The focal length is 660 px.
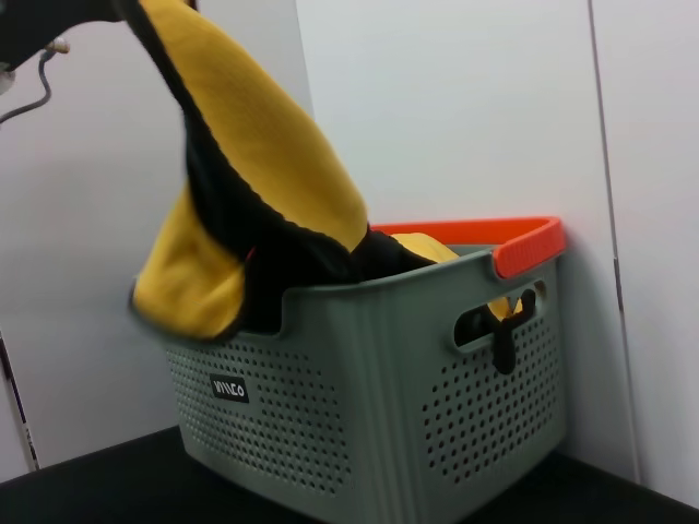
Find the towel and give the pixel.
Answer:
(257, 206)

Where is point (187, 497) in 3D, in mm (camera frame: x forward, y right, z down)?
(584, -148, 204)

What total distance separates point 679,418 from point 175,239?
1.340ft

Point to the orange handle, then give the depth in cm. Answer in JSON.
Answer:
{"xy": [513, 246], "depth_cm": 47.8}

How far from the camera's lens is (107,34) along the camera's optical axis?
2.307ft

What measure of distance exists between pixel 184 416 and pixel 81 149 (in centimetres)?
29.9

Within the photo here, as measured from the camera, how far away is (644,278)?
52.4 cm

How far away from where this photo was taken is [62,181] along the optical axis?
68.9cm

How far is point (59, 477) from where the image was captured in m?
0.654

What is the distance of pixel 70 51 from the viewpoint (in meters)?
0.686

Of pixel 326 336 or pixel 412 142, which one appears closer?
pixel 326 336

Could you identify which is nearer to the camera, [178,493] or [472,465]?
[472,465]

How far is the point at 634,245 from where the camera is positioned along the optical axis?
52.5cm

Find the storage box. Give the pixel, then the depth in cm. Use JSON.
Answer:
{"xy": [370, 403], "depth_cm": 43.5}

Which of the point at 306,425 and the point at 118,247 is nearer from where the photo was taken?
the point at 306,425

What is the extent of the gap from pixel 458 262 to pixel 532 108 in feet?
0.665

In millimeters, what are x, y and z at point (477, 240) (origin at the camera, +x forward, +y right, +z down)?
(630, 116, -23)

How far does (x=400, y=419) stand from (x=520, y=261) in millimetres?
147

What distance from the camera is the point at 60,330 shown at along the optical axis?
0.697m

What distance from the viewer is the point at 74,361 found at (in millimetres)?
705
